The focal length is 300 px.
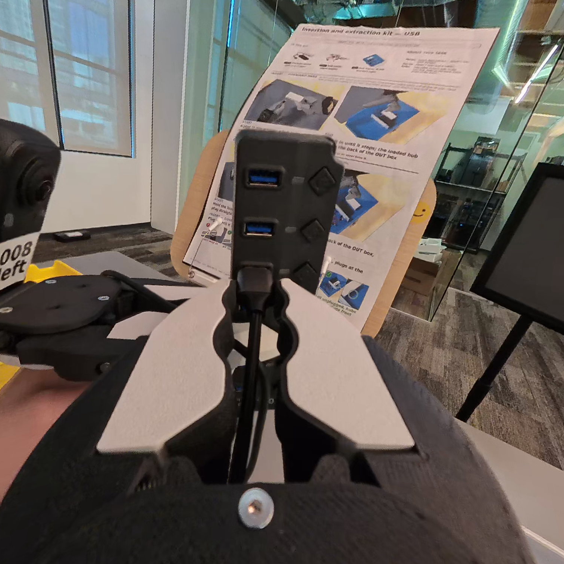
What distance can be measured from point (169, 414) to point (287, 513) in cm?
3.4

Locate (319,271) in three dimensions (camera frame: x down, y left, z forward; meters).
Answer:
(-0.005, -0.019, 0.167)

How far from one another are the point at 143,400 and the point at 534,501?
0.526 metres

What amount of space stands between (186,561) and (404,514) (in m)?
0.035

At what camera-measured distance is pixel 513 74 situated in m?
4.753

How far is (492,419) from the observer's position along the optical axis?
1.635 meters

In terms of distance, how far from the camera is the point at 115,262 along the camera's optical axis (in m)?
0.741

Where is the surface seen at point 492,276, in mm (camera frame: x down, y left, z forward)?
(-8, -511, 785)

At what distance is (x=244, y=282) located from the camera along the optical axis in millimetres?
134

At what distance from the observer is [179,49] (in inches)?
113.03

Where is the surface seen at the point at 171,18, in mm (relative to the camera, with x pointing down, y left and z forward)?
(-2400, 1031, 2827)

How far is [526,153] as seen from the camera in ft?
15.350

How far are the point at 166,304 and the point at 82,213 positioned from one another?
10.944ft

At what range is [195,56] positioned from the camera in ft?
10.328

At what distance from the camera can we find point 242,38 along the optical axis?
4097 mm

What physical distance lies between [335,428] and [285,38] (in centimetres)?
608.4

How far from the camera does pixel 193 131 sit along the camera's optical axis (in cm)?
339.9

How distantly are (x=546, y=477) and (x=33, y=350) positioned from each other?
1.983 ft
